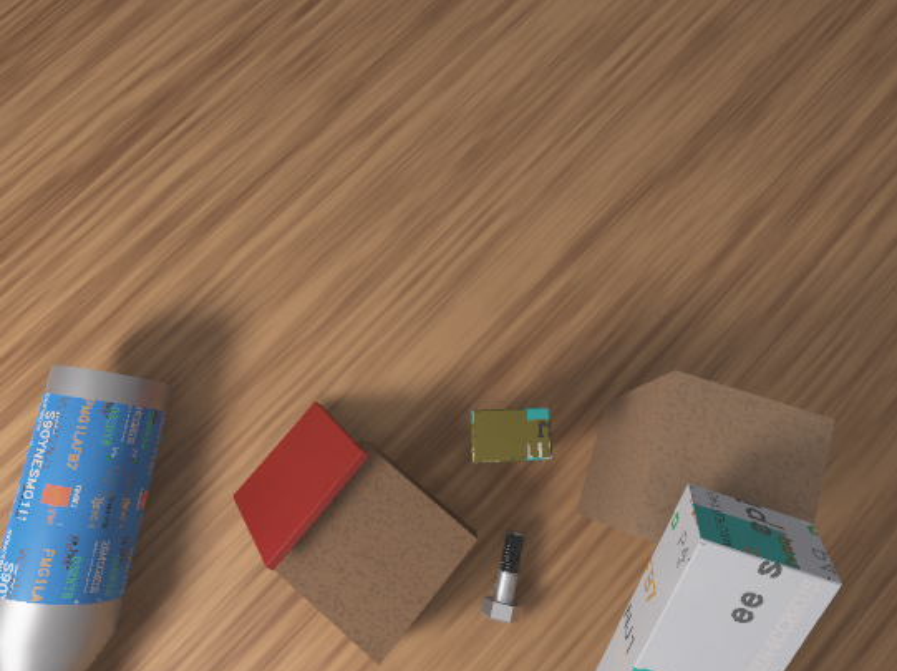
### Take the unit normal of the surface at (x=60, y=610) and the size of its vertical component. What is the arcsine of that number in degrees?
56

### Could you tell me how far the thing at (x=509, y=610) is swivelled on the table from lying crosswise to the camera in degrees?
77

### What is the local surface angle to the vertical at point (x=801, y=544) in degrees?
35

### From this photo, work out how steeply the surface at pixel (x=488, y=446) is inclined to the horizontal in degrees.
0

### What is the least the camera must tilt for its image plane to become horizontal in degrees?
12

